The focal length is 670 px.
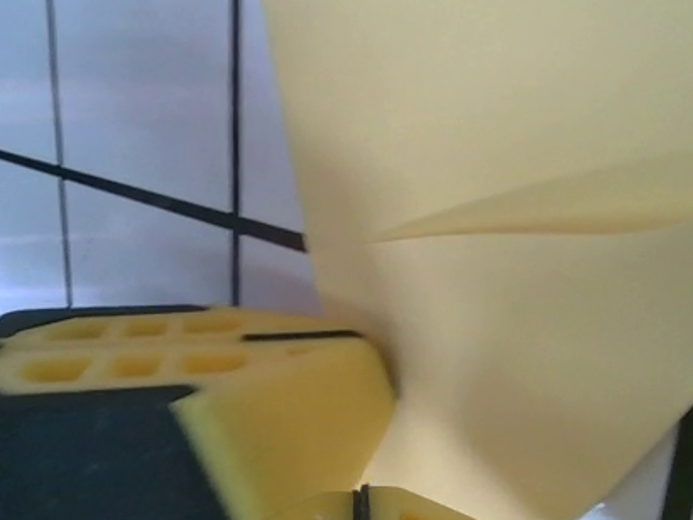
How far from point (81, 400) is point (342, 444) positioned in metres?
0.041

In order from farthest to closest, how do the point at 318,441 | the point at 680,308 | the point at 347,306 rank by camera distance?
the point at 347,306 > the point at 318,441 > the point at 680,308

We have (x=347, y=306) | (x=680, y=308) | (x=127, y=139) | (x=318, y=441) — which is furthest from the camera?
(x=127, y=139)

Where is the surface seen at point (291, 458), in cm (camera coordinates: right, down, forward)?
(-0.8, 3.0, 9.8)

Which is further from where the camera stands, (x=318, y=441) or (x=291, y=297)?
(x=291, y=297)

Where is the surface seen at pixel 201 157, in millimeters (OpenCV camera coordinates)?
(-34, -24, 156)

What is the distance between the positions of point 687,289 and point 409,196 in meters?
0.046

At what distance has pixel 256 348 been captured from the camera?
0.363ft

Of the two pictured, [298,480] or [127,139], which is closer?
[298,480]

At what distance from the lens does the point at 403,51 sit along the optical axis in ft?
0.357

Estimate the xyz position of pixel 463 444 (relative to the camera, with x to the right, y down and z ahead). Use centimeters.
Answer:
(2.0, 3.1, 11.0)

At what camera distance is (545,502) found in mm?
100

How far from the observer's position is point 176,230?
0.556 ft

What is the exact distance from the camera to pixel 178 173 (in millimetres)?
165

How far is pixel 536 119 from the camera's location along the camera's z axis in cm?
9.3

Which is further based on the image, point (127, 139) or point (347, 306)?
point (127, 139)

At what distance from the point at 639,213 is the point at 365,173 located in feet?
0.160

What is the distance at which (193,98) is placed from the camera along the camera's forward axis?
155mm

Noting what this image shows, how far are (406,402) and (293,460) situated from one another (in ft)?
0.091

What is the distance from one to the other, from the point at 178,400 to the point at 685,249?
0.067 meters

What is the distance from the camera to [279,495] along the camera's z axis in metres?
0.096

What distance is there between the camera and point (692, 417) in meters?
0.083

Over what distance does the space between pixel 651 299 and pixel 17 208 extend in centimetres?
23.7
